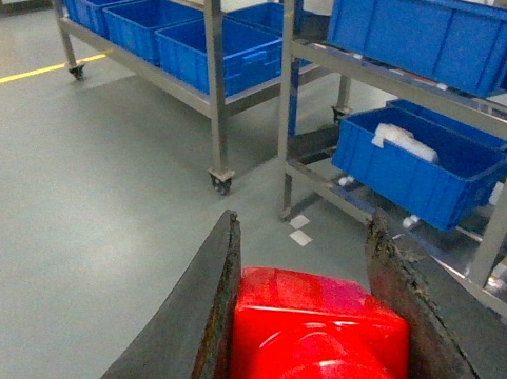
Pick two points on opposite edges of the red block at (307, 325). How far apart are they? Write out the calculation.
True span ~ 2.8 cm
Edges: (234, 323), (408, 328)
Apparent span = sqrt((408 - 234)**2 + (328 - 323)**2) = 174 px
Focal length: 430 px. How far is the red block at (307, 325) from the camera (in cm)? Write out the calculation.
Depth = focal length * true span / apparent span = 430 * 2.8 / 174 = 6.9 cm
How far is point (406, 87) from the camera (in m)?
0.949
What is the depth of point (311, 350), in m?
0.073
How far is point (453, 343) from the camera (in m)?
0.064
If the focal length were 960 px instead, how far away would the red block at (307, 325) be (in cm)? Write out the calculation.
Depth = focal length * true span / apparent span = 960 * 2.8 / 174 = 15.4 cm
